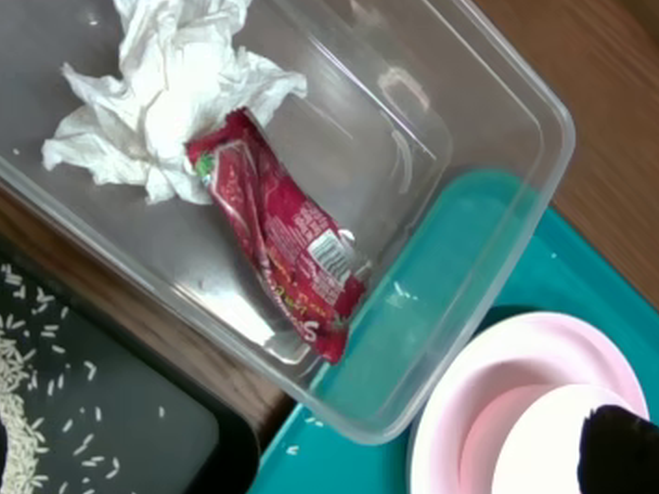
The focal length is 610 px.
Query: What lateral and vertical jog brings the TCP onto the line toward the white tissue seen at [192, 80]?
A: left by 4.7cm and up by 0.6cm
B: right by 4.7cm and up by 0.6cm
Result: A
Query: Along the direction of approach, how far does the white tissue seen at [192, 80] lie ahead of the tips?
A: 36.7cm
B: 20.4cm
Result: B
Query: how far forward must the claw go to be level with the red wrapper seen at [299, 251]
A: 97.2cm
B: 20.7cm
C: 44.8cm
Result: B
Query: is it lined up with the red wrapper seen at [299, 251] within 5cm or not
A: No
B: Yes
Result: A
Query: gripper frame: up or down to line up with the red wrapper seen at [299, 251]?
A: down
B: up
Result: A
